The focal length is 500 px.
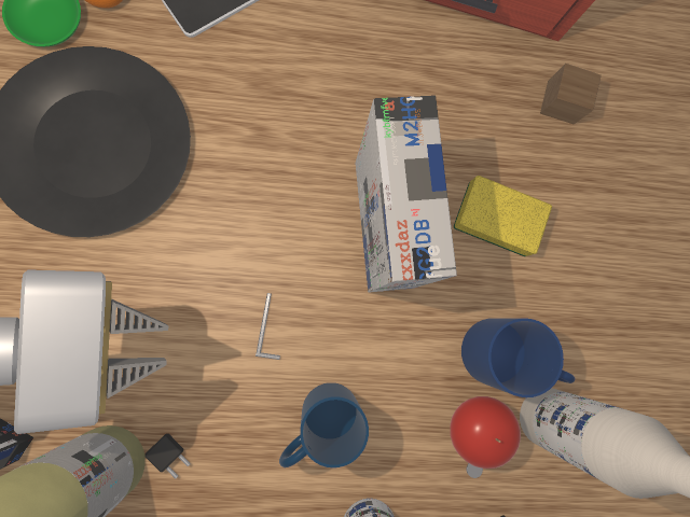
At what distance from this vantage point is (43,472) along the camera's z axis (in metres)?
0.434

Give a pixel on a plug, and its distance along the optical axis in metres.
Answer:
(165, 453), 0.592 metres

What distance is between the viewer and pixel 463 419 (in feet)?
1.904

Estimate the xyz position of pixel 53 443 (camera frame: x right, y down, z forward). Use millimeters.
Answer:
(-343, 218, 602)

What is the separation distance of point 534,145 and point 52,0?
2.187 ft

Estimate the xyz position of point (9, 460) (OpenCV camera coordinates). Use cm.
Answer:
(-37.3, 22.5, 57.0)

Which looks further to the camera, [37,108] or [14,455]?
[37,108]

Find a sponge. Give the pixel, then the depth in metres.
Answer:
(502,217), 0.636 metres

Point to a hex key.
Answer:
(262, 332)

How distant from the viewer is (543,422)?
0.575 m

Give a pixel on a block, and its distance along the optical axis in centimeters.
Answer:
(570, 94), 64.4 centimeters

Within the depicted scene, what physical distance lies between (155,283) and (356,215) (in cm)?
26.7

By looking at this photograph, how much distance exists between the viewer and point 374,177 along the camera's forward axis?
50.6cm

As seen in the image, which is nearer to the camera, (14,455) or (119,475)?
(119,475)

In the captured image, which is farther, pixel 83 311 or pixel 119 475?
pixel 119 475

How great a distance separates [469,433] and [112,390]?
0.377 metres

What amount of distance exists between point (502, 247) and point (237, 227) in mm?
350

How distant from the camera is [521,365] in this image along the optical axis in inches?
25.40

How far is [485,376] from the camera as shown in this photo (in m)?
0.574

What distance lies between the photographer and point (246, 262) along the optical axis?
0.641 m

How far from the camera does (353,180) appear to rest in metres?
0.663
